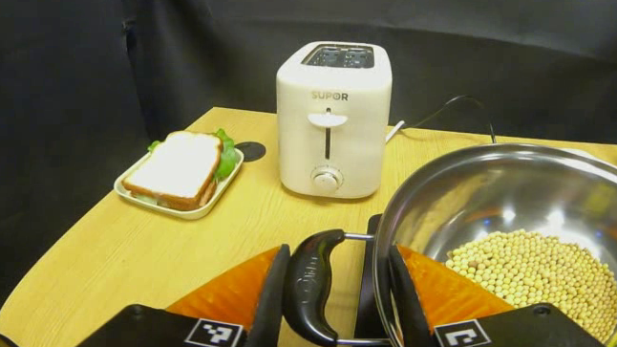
**How far off is the black induction cooktop at pixel (365, 250) from the white toaster at pixel (333, 117)? Round it.**
0.14 m

**Would you say point (429, 187) lies more than 0.3 m from where the camera is?**
no

**Which is nearer to us in this shot, the black induction cooktop at pixel (365, 250) or the steel pot at pixel (522, 194)?**
the steel pot

**Distance from the steel pot at pixel (522, 194) to the sandwich plate at pixel (179, 169)? Round it.**
0.34 m

**How much distance separates the camera from the sandwich plate at pixel (179, 169)? Round it.**
0.32 m

**What is the depth value of the white toaster at pixel (333, 117)? Round it.**
0.28 m

